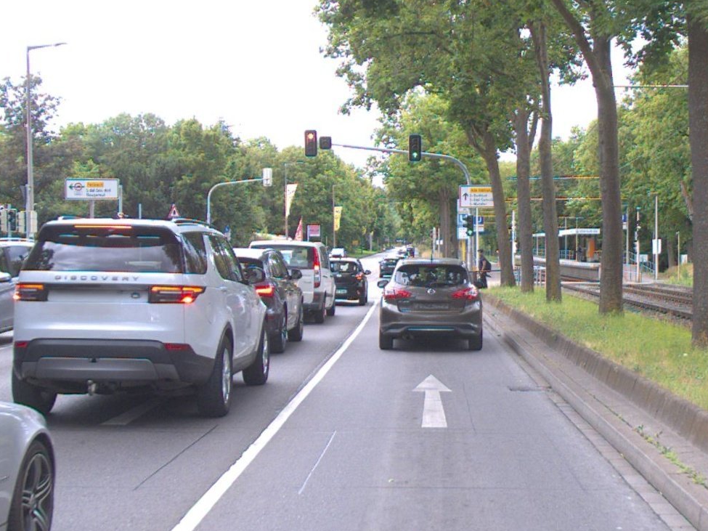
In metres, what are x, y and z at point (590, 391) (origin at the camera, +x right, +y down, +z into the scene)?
(2.51, 1.28, 12.32)

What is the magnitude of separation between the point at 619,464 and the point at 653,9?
19.6ft

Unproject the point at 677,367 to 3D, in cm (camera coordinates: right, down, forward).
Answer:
(326, 98, 1160)

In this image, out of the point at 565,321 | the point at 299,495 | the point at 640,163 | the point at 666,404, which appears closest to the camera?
the point at 299,495

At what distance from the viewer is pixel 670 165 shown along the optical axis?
63.5 metres

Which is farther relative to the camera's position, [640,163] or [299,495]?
[640,163]

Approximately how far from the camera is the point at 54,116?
80.2 metres

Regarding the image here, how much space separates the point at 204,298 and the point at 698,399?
4526 mm

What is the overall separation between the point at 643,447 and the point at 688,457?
2.48 ft

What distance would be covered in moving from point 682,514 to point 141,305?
17.9 feet

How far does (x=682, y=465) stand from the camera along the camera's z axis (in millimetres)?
7766

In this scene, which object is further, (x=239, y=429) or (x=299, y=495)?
(x=239, y=429)

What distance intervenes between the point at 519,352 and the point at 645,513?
41.5ft

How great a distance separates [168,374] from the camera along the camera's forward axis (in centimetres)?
1067

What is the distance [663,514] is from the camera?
22.9ft

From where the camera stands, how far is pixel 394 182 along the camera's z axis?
7441 centimetres

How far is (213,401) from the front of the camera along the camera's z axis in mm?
11372

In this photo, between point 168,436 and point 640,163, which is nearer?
point 168,436

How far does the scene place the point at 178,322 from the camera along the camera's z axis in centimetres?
1071

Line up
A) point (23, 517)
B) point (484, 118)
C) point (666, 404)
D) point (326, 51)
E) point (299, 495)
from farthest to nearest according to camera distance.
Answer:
point (484, 118), point (326, 51), point (666, 404), point (299, 495), point (23, 517)

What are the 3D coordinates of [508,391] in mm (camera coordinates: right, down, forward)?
(1819, 1416, 13731)

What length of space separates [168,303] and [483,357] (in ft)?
28.5

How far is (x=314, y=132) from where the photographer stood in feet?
158
